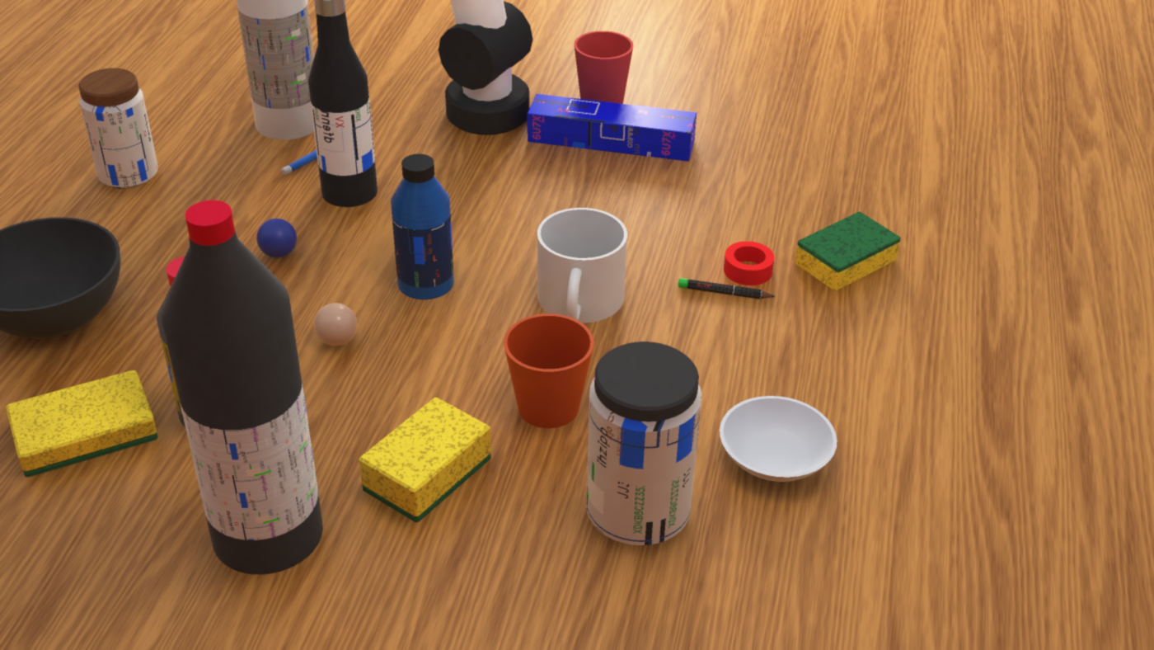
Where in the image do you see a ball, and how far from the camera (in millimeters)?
[335, 324], 1259 millimeters

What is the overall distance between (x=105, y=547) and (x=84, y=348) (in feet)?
0.84

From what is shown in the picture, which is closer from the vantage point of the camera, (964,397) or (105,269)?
(964,397)

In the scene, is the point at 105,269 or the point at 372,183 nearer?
the point at 105,269

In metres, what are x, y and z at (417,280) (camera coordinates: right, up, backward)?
(-0.154, 0.043, -1.327)

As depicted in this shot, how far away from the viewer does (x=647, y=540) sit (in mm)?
1089

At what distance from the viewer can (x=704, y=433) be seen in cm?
120.2

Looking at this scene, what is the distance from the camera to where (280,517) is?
1.04m

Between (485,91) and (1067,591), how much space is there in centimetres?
84.0

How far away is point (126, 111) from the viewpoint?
4.676ft

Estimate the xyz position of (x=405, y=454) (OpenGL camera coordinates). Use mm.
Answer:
(-140, -106, -1121)

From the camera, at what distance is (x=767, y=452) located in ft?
3.87

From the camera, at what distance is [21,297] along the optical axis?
52.11 inches

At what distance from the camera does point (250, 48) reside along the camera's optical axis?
150.2 cm

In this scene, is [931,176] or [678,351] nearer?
[678,351]

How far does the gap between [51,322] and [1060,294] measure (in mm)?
962

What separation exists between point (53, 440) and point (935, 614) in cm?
72.8

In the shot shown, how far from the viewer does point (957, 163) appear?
60.97 inches
